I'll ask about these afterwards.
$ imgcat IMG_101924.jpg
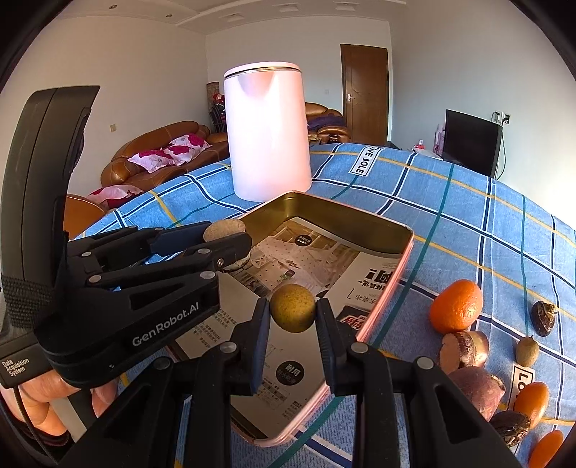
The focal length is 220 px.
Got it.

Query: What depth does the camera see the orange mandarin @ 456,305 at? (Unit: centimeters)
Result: 12.0
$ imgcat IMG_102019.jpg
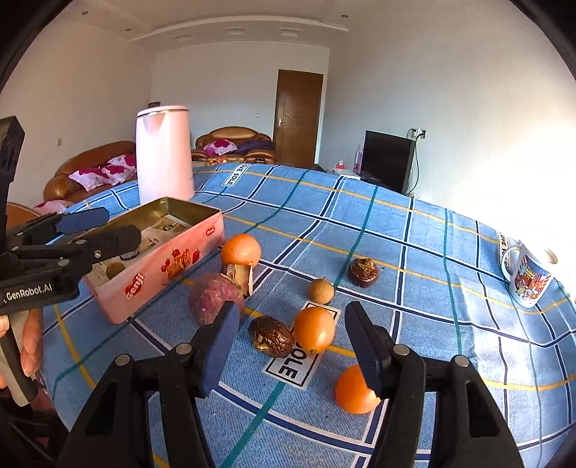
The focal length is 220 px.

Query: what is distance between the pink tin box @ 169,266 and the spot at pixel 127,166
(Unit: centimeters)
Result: 286.2
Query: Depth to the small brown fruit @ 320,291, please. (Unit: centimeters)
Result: 21.1
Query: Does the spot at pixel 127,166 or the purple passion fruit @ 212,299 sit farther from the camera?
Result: spot at pixel 127,166
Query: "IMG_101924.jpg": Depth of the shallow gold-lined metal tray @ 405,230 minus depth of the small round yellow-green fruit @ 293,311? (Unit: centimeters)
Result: 7.3
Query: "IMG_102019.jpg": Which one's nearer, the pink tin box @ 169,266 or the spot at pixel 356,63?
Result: pink tin box @ 169,266
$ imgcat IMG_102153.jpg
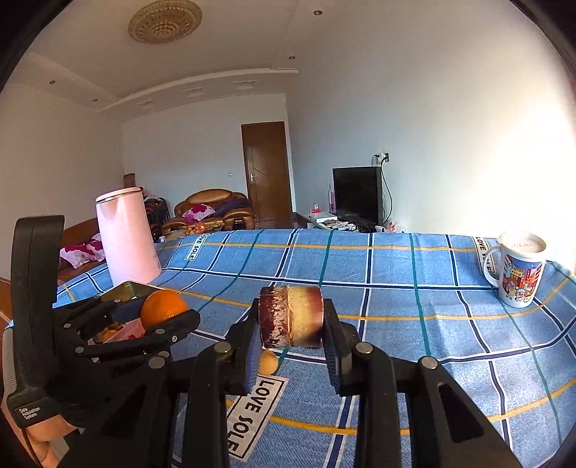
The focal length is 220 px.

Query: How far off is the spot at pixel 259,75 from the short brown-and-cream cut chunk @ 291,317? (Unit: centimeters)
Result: 412.6
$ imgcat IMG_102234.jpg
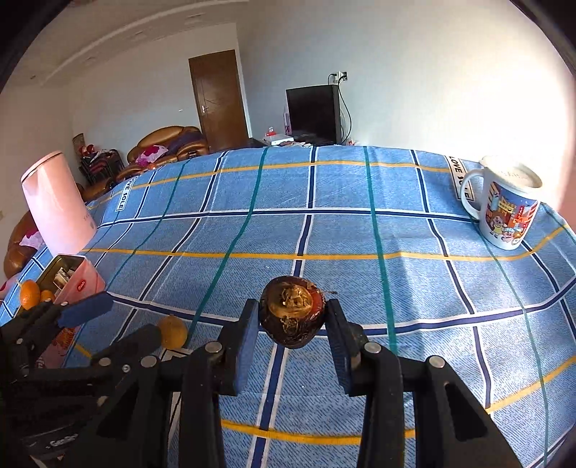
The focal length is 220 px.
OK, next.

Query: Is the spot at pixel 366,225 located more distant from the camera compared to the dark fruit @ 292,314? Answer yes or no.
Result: Yes.
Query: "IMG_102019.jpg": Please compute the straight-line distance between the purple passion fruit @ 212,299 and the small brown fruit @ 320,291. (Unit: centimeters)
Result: 10.3
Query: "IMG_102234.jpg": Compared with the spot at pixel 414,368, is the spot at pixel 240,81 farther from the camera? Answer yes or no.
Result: Yes.
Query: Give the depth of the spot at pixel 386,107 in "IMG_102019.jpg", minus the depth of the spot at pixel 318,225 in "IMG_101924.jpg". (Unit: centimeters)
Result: 148.9
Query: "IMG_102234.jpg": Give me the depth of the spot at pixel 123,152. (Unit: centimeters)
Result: 291.4
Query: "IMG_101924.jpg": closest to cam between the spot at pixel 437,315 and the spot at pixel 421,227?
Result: spot at pixel 437,315
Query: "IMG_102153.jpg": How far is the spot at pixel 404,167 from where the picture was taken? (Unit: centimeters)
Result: 134.9
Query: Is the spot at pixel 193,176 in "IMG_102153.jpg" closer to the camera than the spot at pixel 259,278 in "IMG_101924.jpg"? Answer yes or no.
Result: No.
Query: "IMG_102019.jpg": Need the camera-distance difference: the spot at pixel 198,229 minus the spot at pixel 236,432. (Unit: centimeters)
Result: 14.7
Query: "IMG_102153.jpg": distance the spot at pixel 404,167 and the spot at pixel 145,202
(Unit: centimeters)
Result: 398.8
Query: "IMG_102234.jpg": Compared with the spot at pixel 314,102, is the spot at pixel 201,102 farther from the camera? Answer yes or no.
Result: Yes.
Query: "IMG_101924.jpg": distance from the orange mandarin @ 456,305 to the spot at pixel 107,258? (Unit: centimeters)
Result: 23.7
